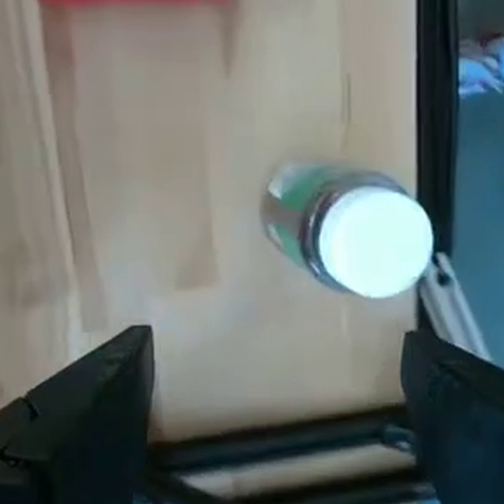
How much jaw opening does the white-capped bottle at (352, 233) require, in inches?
2.4 in
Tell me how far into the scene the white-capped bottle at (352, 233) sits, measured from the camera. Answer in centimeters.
26.3 cm
